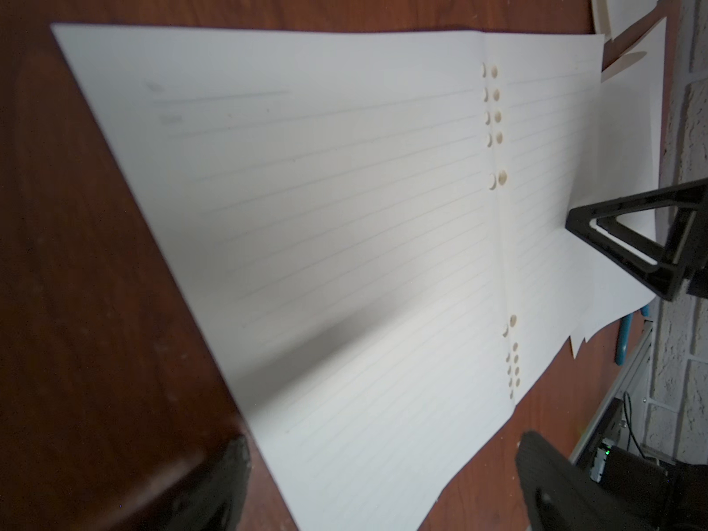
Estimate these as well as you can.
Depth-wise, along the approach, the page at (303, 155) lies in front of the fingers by 37 mm.
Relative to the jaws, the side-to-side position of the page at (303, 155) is 27 mm left.
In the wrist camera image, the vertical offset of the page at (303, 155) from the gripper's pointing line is 76 mm up.
